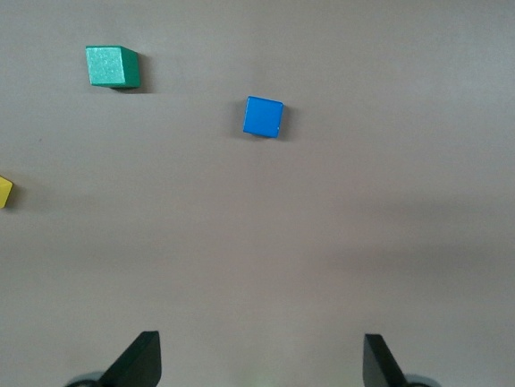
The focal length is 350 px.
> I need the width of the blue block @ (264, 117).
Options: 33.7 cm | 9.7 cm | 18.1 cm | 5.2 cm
5.2 cm
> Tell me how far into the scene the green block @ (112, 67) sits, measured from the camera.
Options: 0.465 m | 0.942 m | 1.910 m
0.465 m
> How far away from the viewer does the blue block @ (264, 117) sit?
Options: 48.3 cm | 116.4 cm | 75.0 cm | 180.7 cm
48.3 cm
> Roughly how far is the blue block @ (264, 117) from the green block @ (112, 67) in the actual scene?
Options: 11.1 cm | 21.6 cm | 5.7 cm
21.6 cm
